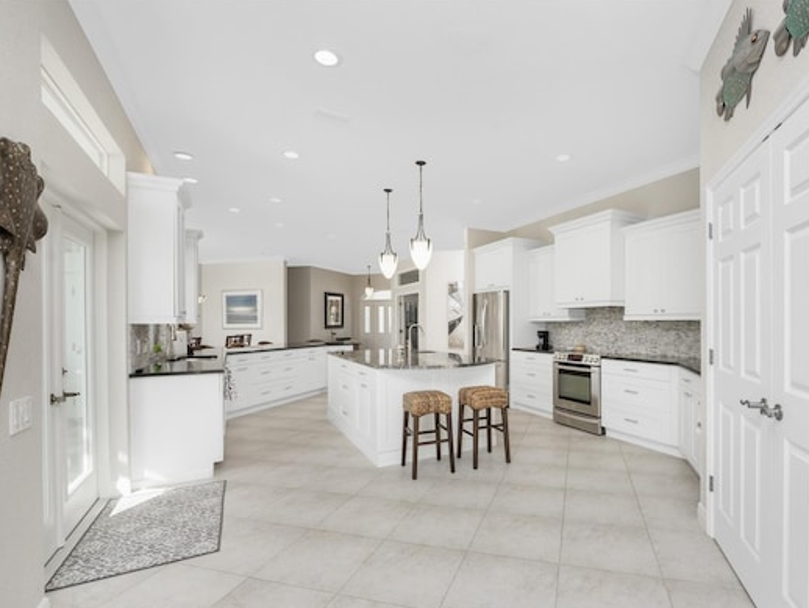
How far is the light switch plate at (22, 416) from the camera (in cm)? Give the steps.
Opposite edges: (20, 397), (20, 432)
Physical size ≈ 13.6 cm
Size in the image = 432 - 397 = 35 px
Focal length ≈ 430 px
Depth = focal length × physical size / size in the image = 430 × 13.6 / 35 = 167.1 cm
